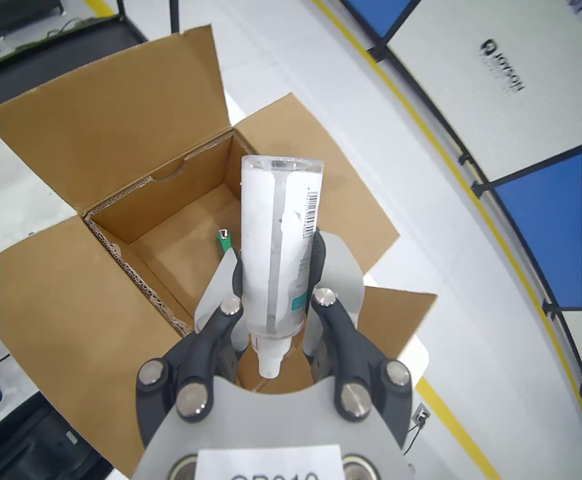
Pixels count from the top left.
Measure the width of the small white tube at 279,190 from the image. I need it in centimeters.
Looks like 3.2 centimeters.
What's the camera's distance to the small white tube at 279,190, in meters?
Maybe 0.092 meters.
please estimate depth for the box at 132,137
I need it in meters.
I'd estimate 0.240 meters.
